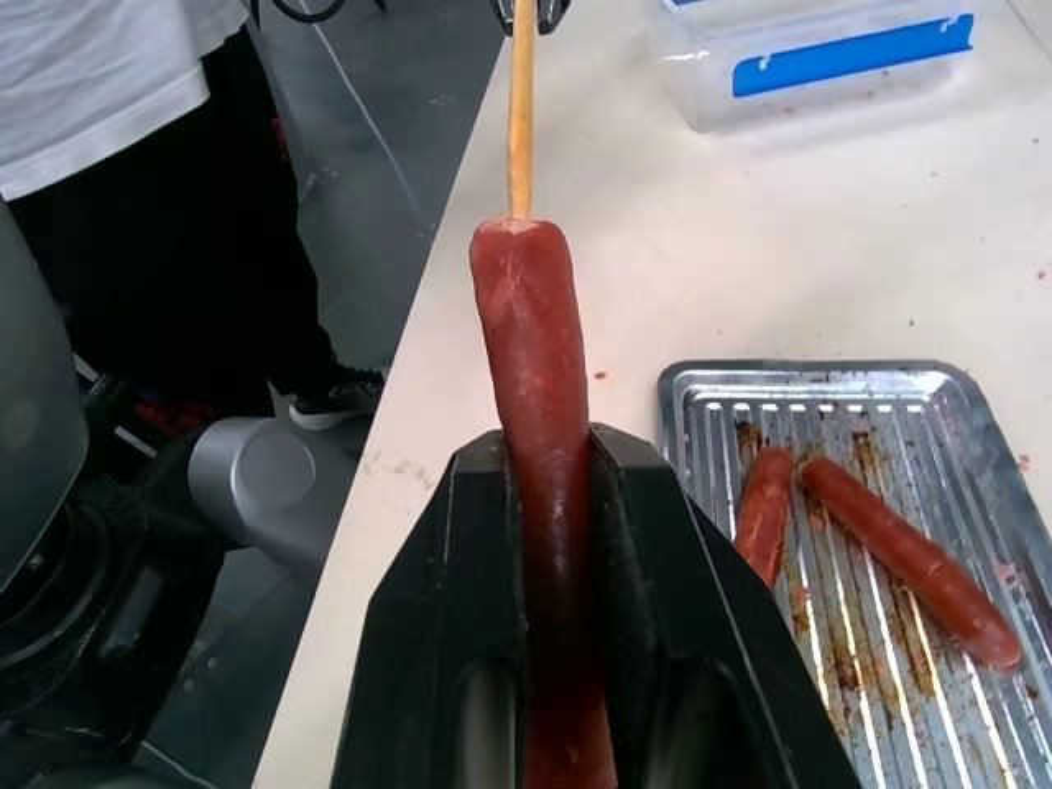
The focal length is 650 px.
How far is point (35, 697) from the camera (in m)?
0.325
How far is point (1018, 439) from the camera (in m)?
0.261
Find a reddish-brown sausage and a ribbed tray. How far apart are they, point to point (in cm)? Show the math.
Reddish-brown sausage: at (765, 502), depth ≈ 24.0 cm
Ribbed tray: at (922, 715), depth ≈ 20.7 cm
Offset across the image ≈ 7.5 cm
Depth offset = 24.0 - 20.7 = 3.3 cm
Total distance = sqrt(offset across the image^2 + depth offset^2) = sqrt(7.5^2 + 3.3^2) = 8.2 cm
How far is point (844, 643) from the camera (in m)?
0.222
